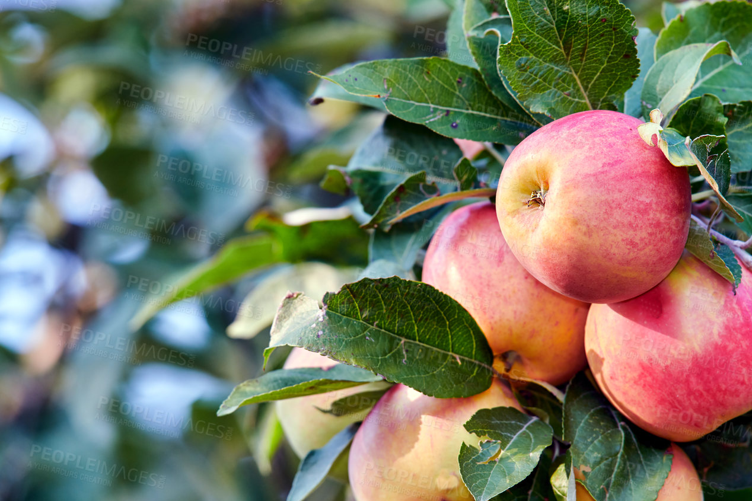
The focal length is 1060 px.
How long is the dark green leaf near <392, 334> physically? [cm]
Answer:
7.8 centimetres.
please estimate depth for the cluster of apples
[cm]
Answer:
39.3 centimetres.
